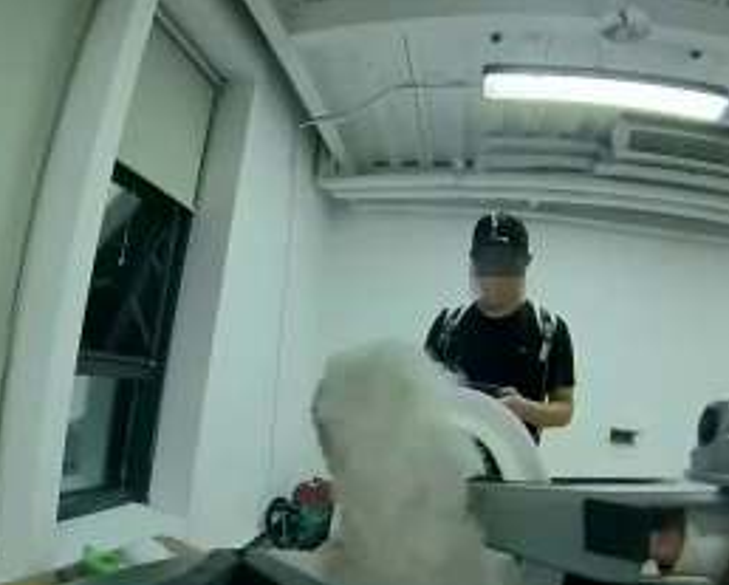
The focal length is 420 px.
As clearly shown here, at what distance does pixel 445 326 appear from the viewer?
5.282 feet

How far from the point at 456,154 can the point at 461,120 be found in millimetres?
462

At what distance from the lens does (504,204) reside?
10.888 ft

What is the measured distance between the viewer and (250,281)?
2.116 meters

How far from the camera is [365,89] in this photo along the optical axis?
2669 millimetres

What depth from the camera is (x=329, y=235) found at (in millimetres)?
3457

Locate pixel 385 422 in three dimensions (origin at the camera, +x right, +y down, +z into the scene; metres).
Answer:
(0.010, 0.053, 0.174)

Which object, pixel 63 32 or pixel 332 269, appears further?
pixel 332 269

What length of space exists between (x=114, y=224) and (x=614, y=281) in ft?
10.931

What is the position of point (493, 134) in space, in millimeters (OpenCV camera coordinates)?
(925, -1111, 3042)

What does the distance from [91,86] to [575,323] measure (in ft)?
10.591

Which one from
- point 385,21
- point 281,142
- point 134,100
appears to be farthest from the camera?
point 281,142

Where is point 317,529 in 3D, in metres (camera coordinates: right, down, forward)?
(-0.257, 1.603, 2.617)

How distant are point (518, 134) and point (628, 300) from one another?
143.2cm

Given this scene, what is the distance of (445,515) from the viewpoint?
164 mm

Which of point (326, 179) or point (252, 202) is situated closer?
point (252, 202)

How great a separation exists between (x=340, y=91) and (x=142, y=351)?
2021 millimetres

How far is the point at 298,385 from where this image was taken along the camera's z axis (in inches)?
115.21

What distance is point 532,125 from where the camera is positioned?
2.870 m

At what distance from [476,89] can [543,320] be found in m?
1.676

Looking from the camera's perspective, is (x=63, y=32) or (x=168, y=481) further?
(x=168, y=481)

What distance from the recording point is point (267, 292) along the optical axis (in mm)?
2337

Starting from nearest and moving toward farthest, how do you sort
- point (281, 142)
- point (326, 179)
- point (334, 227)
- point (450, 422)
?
point (450, 422) → point (281, 142) → point (326, 179) → point (334, 227)
